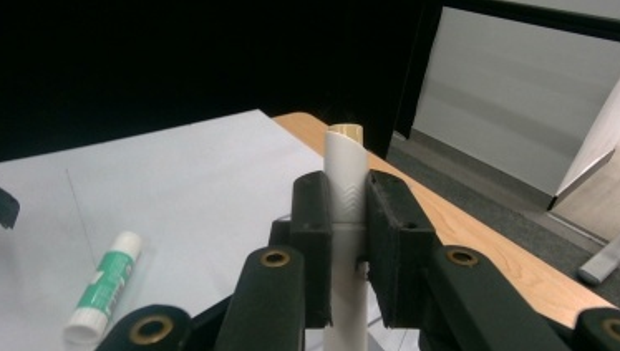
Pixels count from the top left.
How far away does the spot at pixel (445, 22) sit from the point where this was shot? 1622 mm
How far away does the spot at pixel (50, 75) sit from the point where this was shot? 708 mm
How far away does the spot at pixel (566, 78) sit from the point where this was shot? 1310 mm
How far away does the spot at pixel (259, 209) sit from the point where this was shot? 408 mm
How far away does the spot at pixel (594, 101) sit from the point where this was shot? 1268 mm
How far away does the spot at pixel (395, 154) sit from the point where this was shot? 1813 mm
